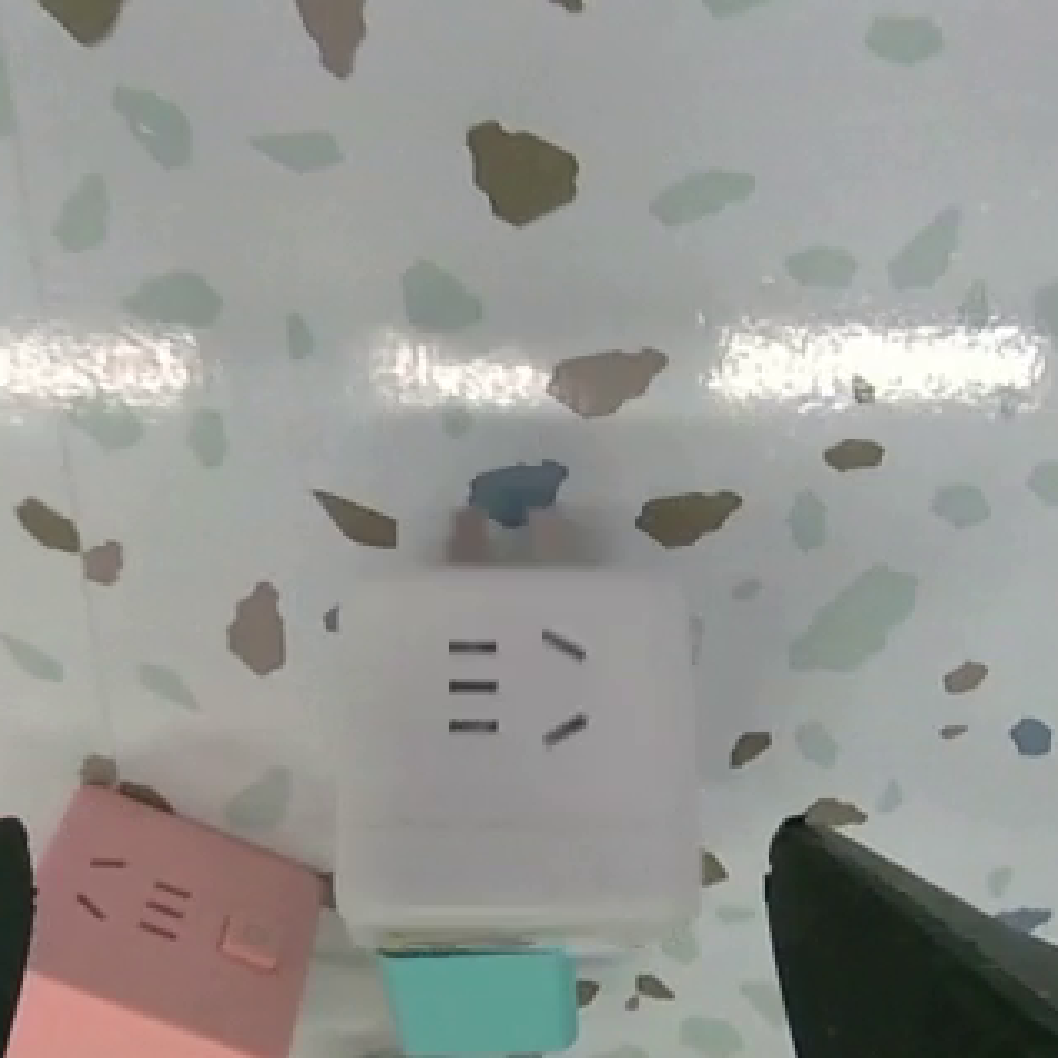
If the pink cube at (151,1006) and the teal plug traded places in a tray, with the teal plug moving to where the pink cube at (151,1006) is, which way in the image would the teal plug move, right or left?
left
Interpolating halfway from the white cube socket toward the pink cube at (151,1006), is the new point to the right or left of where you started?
left
